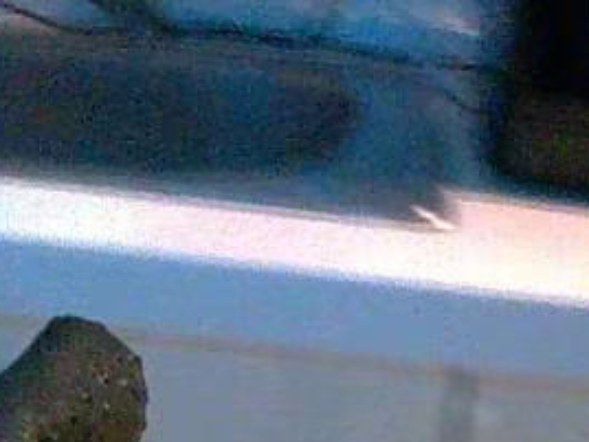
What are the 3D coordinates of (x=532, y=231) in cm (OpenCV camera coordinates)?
(10.6, 0.5, 38.4)

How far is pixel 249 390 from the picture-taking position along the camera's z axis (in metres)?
0.35

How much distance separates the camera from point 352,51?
81.0cm

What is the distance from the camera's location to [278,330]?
0.34 meters

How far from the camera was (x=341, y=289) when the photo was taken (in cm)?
33.1

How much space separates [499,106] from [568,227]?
75mm

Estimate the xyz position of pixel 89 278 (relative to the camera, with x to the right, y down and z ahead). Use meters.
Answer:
(-0.077, 0.022, 0.342)

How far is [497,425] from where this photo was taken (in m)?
0.34

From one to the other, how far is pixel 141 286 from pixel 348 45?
20.38 inches

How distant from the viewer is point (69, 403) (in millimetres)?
82

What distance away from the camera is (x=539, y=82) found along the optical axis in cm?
43.7

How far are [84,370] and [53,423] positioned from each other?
0.01 metres

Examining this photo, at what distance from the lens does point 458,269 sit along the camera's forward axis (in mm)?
339

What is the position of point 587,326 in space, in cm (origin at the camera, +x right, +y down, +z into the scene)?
(11.0, 3.9, 32.0)

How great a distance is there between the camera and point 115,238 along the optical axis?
0.35 metres

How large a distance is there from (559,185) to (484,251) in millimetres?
99
